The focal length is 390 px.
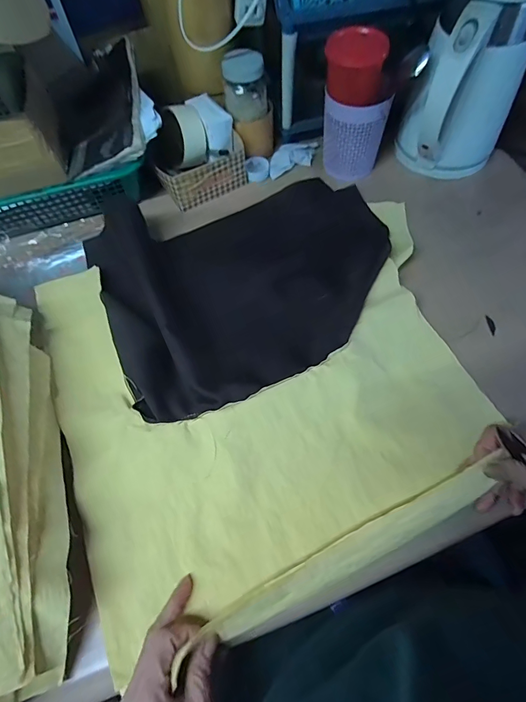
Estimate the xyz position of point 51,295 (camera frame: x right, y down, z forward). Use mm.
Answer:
(-276, -72, 503)

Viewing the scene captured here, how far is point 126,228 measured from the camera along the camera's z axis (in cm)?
48.7

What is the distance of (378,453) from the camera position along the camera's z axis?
415 millimetres

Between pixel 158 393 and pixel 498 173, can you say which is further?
pixel 498 173

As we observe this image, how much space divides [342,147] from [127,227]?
0.334 meters

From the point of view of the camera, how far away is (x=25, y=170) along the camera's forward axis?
0.532 m

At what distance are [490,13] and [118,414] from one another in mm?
613

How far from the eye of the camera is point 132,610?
0.355 meters

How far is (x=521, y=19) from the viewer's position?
0.464 metres

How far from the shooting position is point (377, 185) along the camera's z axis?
623 millimetres

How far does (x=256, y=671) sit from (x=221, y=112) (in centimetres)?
70.1

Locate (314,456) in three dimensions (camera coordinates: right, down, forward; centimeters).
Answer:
(5.5, 11.3, 41.1)

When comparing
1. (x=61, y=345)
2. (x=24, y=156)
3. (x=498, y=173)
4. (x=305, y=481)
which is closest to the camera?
(x=305, y=481)

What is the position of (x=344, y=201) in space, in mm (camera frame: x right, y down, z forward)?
(122, -222, 574)

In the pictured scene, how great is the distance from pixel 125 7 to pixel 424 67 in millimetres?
435

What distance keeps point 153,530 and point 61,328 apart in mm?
266

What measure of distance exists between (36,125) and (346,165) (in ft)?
1.407

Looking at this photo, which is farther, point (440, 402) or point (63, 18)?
point (63, 18)

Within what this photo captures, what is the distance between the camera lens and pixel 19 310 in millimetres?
459

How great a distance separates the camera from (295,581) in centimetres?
33.1

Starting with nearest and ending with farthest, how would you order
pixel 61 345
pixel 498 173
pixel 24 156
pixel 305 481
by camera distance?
1. pixel 305 481
2. pixel 61 345
3. pixel 24 156
4. pixel 498 173

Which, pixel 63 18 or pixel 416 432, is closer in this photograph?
pixel 416 432

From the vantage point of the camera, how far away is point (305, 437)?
0.417m
